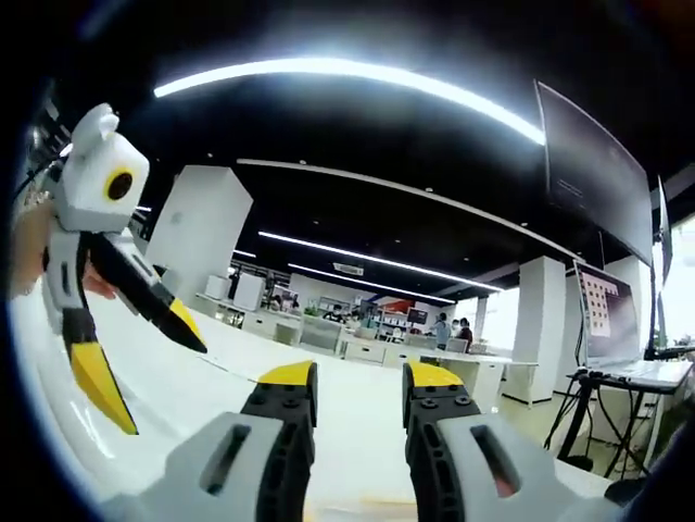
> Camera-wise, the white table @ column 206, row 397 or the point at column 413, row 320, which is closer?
the white table @ column 206, row 397
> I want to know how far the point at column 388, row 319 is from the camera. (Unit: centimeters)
approximately 467.6 cm
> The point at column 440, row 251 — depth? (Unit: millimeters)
approximately 4211 mm
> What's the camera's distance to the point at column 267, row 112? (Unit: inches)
approximately 76.4 in
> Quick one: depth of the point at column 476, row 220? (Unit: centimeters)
approximately 309.3 cm
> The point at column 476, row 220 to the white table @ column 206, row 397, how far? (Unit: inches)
approximately 140.7 in
